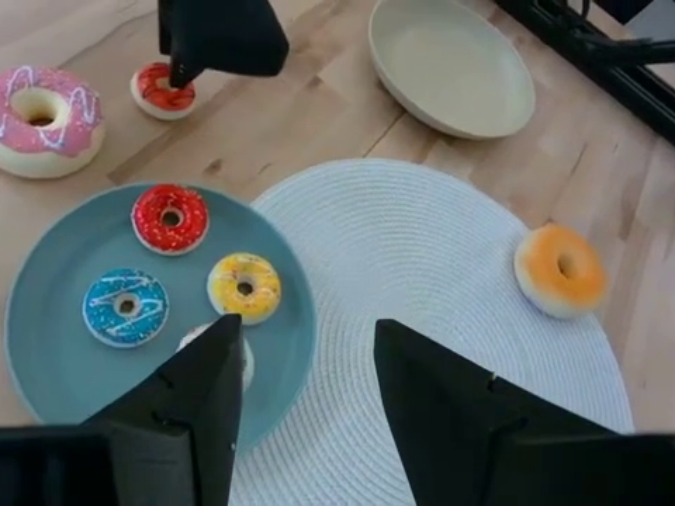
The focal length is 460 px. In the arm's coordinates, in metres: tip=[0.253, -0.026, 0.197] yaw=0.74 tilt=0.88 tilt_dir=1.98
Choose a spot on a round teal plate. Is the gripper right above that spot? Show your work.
Round teal plate: pixel (61, 357)
Spot straight below the gripper: (169, 426)
Offset right in the image ≈ -0.069 m
Offset up in the image ≈ 0.036 m
Image right, in the arm's axes = (cos(yaw), sin(yaw)) = (cos(0.74), sin(0.74)) = (0.738, 0.674)
Image up, in the arm's axes = (-sin(yaw), cos(yaw)) = (-0.674, 0.738)
Move = offset right × image right + offset up × image up = -0.069 × (0.738, 0.674) + 0.036 × (-0.674, 0.738) = (-0.075, -0.020) m
New position = tip + move = (0.253, -0.026) + (-0.075, -0.020) = (0.178, -0.046) m
Length of the move = √((-0.075)² + (-0.020)²) = 0.078 m
Lined up (within 0.02 m)? 0.078 ≥ 0.02, so no
